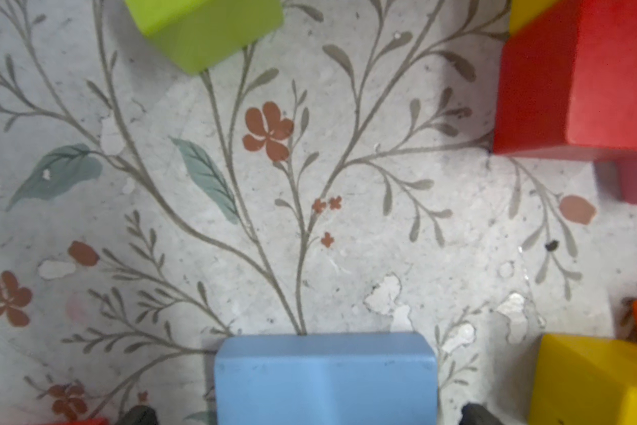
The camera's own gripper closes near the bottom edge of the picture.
(1) what's the side-to-side gap from the fingers to the matte light blue brick at (327, 397)
Solution: 0.1 inches right
